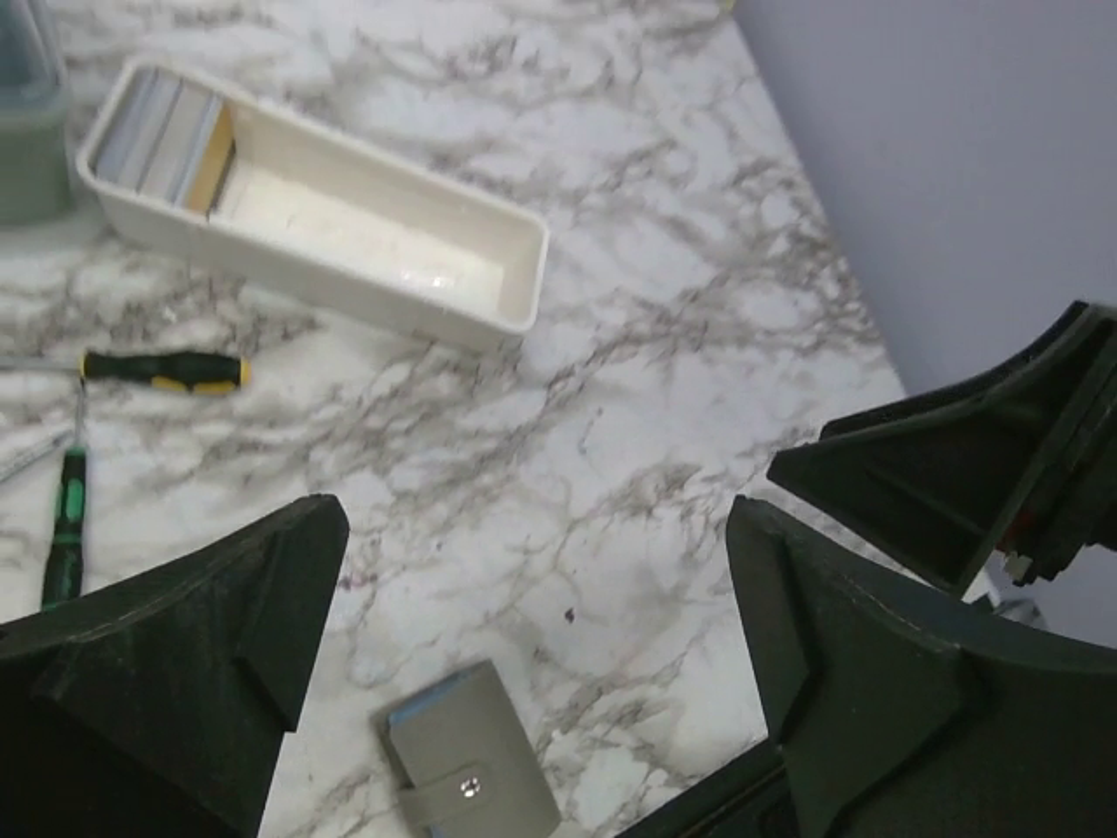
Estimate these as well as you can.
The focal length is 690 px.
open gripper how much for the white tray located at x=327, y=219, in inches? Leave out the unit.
4.3
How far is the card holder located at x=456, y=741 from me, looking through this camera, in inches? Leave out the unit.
15.4
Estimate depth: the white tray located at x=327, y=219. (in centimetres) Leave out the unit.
47.7
